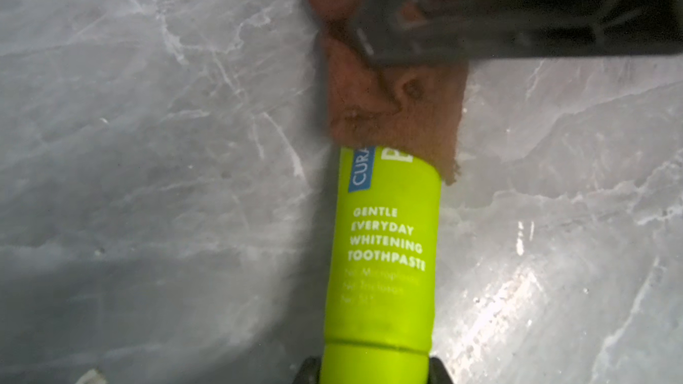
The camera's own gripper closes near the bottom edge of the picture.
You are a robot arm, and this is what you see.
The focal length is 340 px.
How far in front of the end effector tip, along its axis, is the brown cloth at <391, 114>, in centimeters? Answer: 4.5cm
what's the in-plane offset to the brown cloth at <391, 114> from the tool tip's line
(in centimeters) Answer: right 0.4cm and up 5.7cm
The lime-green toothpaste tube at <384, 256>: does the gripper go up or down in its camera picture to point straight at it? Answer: up
